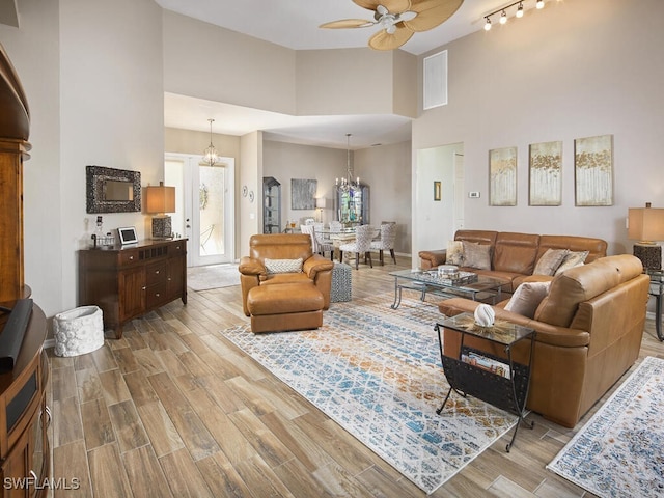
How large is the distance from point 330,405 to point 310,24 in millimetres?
5482

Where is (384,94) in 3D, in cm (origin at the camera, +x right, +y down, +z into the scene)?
(90, -266, 654)

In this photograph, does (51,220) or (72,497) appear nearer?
(72,497)

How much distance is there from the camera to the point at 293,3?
514 centimetres

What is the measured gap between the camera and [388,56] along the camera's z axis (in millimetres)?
6449

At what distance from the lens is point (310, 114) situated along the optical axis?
6.75 metres

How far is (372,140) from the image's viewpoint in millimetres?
9328

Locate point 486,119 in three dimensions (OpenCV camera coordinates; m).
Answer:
(2.44, -2.04, 6.00)

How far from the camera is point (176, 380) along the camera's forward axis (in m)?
2.97

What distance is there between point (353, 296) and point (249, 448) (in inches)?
145

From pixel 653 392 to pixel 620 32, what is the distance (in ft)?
13.8

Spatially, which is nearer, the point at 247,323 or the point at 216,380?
the point at 216,380

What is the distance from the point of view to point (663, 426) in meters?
2.34

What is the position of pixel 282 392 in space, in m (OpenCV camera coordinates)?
(-0.36, 1.05, 2.77)

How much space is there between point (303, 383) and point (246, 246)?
5977mm

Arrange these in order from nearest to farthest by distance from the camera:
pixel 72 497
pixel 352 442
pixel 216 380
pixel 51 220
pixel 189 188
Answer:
pixel 72 497 → pixel 352 442 → pixel 216 380 → pixel 51 220 → pixel 189 188

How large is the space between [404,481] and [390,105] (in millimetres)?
5930

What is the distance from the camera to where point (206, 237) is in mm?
8359

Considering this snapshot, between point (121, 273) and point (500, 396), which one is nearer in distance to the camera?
point (500, 396)

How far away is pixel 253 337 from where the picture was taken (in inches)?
153

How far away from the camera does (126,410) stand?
2.53 metres

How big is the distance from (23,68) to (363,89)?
474 centimetres

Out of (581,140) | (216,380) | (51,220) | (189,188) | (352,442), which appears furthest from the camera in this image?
(189,188)
